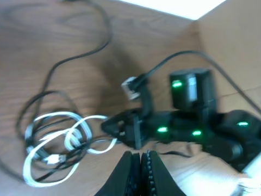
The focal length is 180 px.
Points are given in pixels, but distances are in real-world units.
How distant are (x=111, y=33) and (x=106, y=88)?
173 mm

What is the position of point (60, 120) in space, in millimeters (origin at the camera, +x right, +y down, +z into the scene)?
(-144, 45, 372)

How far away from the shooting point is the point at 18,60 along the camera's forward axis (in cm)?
35.4

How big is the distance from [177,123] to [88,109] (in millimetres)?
215

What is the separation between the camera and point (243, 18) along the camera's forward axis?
28.22 inches

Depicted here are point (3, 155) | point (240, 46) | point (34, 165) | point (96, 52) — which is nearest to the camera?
point (3, 155)

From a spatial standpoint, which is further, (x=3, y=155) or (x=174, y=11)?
(x=174, y=11)

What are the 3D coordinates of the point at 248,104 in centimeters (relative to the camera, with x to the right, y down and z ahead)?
(52.9, 2.8, 75.4)

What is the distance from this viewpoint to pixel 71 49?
0.427m

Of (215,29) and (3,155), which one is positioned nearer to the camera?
(3,155)

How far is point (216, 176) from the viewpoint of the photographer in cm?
66.0

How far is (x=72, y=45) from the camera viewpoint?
43.0 centimetres

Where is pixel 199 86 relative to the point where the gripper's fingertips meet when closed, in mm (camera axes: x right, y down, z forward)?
(95, -51, 156)

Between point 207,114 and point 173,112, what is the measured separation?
6.7cm

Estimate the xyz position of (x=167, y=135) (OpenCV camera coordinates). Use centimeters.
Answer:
(6.4, 6.3, 29.7)

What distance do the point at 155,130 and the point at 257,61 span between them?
66.2cm

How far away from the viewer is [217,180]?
0.658 metres

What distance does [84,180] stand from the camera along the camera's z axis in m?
0.369

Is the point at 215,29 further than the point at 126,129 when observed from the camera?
Yes

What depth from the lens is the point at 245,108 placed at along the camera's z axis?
766 millimetres

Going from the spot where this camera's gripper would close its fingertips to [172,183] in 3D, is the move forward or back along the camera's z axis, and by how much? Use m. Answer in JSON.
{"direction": "back", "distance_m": 0.034}

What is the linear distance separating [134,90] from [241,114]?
18.0cm

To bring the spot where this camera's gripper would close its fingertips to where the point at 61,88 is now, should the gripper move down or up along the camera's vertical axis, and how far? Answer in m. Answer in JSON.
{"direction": "up", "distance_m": 0.055}

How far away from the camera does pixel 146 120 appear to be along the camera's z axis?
316 millimetres

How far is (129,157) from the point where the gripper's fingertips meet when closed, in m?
0.014

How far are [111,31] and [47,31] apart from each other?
176mm

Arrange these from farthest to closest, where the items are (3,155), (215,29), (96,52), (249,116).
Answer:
(215,29) → (96,52) → (3,155) → (249,116)
